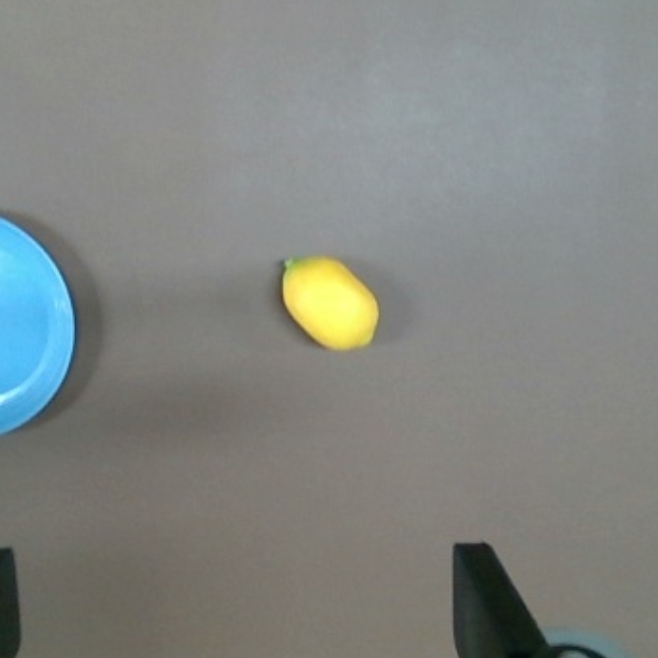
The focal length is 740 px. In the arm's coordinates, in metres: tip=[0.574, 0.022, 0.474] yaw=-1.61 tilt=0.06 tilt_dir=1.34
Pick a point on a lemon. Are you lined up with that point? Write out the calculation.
Lemon: at (329, 303)
Where the gripper would land: (298, 302)
Offset right in the image ≈ 0.026 m
Offset up in the image ≈ 0.001 m
Image right, in the arm's axes = (cos(yaw), sin(yaw)) = (cos(-1.61), sin(-1.61)) = (-0.039, -0.999)
Image up, in the arm's axes = (-sin(yaw), cos(yaw)) = (0.999, -0.039)
Move = offset right × image right + offset up × image up = 0.026 × (-0.039, -0.999) + 0.001 × (0.999, -0.039) = (0.000, -0.026) m
New position = tip + move = (0.574, 0.022) + (0.000, -0.026) = (0.574, -0.004) m
Distance to move = √(0.000² + (-0.026)²) = 0.026 m
Lined up (within 0.02 m)? 0.026 ≥ 0.02, so no
